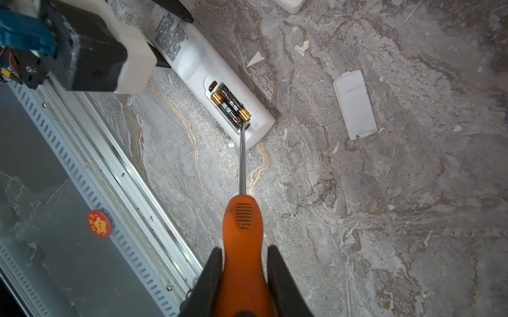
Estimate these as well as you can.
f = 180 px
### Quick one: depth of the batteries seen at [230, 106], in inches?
7.5 in

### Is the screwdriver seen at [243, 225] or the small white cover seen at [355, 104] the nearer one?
The screwdriver

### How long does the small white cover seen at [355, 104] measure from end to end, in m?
0.061 m

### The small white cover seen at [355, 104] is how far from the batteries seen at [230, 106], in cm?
12.5 cm

